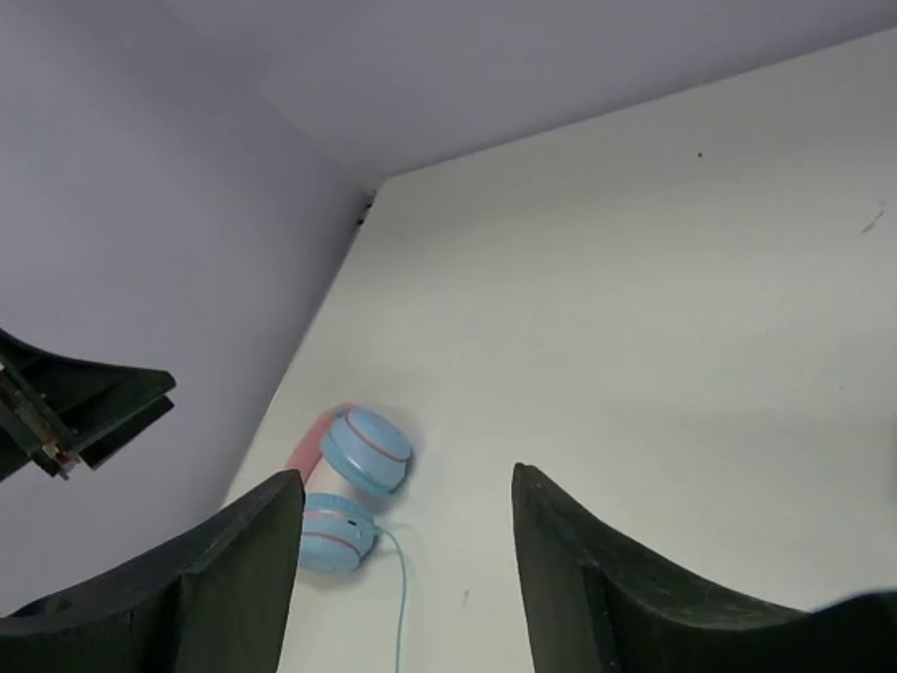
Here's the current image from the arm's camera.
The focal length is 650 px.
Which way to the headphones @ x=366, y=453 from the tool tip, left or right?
Should be left.
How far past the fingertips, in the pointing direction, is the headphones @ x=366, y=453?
Roughly 0.244 m.
